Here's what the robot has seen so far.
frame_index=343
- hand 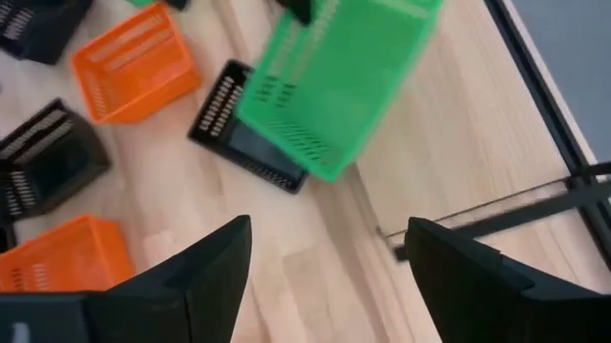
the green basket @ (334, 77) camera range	280 mm
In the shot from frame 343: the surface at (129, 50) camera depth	437 mm
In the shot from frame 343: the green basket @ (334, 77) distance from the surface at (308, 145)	68 mm
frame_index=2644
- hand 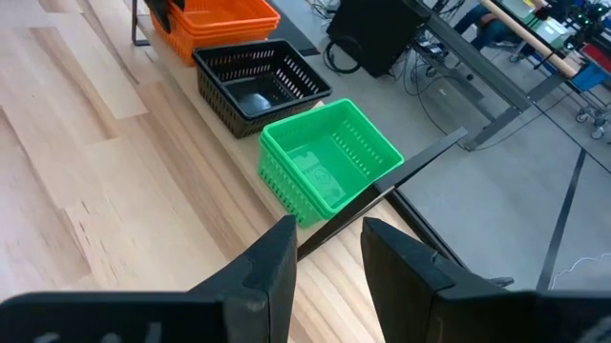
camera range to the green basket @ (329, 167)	414 mm
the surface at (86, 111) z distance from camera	370 mm
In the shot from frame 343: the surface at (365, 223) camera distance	380 mm
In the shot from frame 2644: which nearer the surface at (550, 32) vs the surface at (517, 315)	the surface at (517, 315)
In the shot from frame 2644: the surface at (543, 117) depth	3908 mm
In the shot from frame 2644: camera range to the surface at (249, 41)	428 mm
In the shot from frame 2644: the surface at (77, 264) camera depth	281 mm
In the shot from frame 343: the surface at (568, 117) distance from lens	343 mm
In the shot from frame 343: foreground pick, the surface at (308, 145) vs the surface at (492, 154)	the surface at (308, 145)
